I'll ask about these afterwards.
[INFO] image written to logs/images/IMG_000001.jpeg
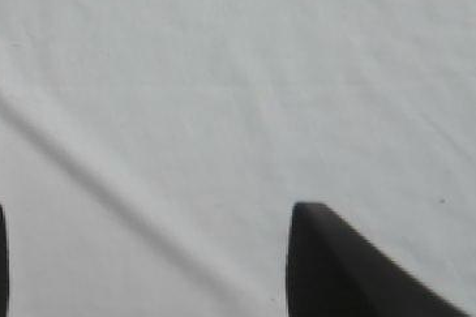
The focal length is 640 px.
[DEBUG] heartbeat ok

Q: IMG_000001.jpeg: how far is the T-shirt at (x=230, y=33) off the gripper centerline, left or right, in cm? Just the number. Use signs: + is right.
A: 5
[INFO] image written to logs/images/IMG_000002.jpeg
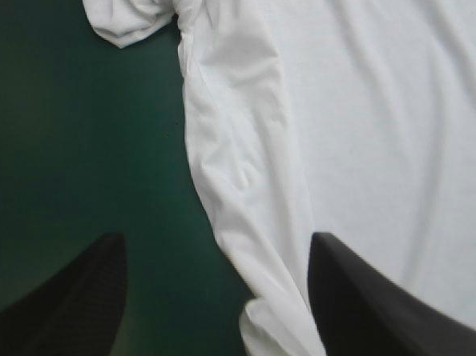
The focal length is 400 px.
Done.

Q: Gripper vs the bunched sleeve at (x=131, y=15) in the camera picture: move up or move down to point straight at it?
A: up
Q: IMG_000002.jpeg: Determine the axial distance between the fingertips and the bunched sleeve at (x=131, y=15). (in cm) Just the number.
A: 31
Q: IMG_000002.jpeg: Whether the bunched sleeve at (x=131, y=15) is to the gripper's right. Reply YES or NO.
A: NO.
